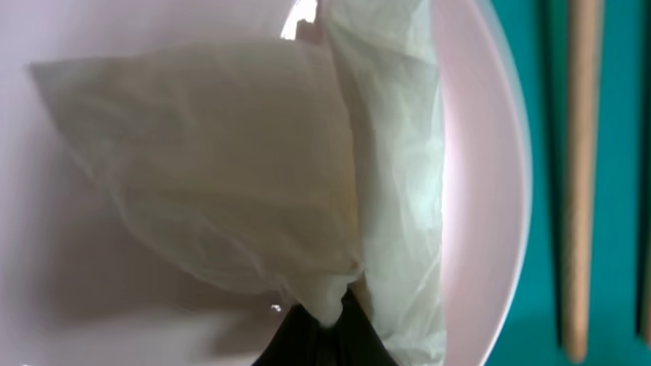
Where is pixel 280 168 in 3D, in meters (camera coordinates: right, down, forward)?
(-0.012, -0.004, 0.093)

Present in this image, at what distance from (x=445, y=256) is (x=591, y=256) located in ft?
0.191

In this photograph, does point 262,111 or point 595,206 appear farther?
point 595,206

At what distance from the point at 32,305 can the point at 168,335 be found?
0.035 metres

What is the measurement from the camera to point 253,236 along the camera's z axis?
0.094 metres

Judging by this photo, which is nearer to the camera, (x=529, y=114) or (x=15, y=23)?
(x=15, y=23)

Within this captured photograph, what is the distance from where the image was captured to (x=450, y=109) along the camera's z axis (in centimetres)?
9.9

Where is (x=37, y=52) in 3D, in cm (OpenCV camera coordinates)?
(-6.5, -2.9, 7.5)

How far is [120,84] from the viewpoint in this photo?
3.24 inches

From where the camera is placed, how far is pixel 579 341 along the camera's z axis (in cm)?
13.1

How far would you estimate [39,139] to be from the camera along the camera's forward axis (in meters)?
0.081

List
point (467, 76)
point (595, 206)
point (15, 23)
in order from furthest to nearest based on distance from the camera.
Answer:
point (595, 206), point (467, 76), point (15, 23)

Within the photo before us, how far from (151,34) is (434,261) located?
103mm

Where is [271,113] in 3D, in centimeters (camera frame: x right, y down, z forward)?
(-1.5, -1.8, 9.0)

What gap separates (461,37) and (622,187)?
82 mm

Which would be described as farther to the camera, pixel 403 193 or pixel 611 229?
pixel 611 229

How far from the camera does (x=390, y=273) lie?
0.098m

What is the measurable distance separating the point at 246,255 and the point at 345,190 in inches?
1.33

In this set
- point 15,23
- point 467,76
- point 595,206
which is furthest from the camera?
point 595,206

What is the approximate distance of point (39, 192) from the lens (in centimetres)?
8.4

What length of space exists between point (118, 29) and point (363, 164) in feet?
0.225

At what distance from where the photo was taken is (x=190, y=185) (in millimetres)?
90

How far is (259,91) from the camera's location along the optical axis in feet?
0.289
